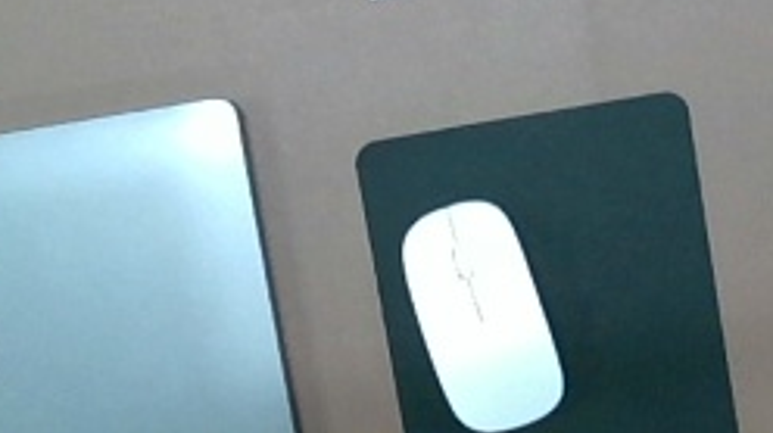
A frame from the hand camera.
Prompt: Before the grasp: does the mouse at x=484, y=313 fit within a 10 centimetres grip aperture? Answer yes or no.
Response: yes

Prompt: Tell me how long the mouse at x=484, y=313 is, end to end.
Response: I'd guess 11.5 centimetres.

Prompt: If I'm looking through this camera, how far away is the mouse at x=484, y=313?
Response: I'd say 58.8 centimetres.

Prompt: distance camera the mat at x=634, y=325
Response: 59.6 centimetres or so.

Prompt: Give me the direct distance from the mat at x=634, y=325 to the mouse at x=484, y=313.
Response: Looks like 7.4 centimetres.

